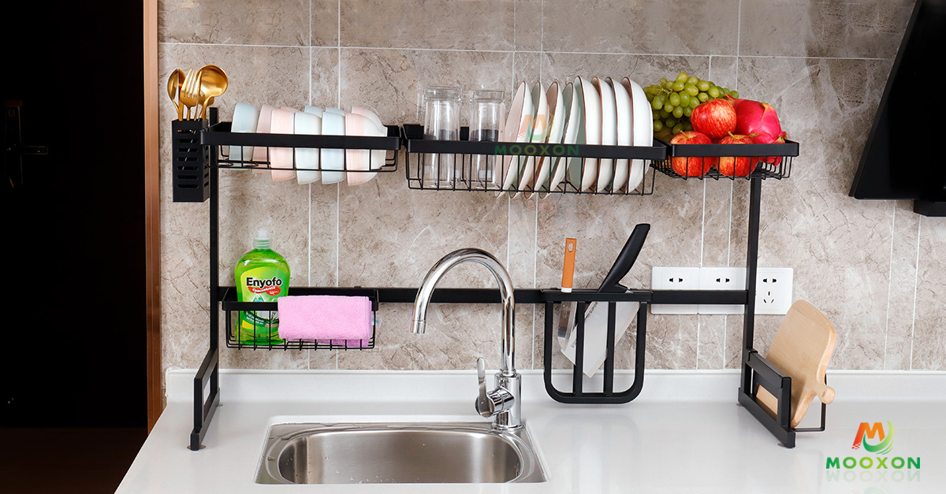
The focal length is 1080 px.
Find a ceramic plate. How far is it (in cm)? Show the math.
Location: (606, 131)
Edges: (606, 79), (606, 189)
Span in pixels = 189 − 79 = 110 px
Physical span ≈ 18.7 cm
Distance = focal length × physical span ÷ span in pixels = 1080 × 18.7 ÷ 110 = 183.6 cm
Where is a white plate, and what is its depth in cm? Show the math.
Location: (553, 137)
Edges: (542, 197), (557, 83)
Span in pixels = √((557 − 542)² + (197 − 83)²) = 115 px
Physical span ≈ 19.7 cm
Distance = focal length × physical span ÷ span in pixels = 1080 × 19.7 ÷ 115 = 185.0 cm
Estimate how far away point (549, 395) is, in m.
2.024
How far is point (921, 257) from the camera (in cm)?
211.8
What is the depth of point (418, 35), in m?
1.982
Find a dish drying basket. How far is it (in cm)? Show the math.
Location: (517, 164)
Edges: (407, 160), (663, 160)
Span in pixels = 663 − 407 = 256 px
Physical span ≈ 43.6 cm
Distance = focal length × physical span ÷ span in pixels = 1080 × 43.6 ÷ 256 = 183.9 cm
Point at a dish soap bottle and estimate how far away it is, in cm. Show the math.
Location: (260, 287)
Edges: (256, 343), (264, 228)
Span in pixels = √((264 − 256)² + (343 − 228)²) = 115 px
Physical span ≈ 20.8 cm
Distance = focal length × physical span ÷ span in pixels = 1080 × 20.8 ÷ 115 = 195.3 cm
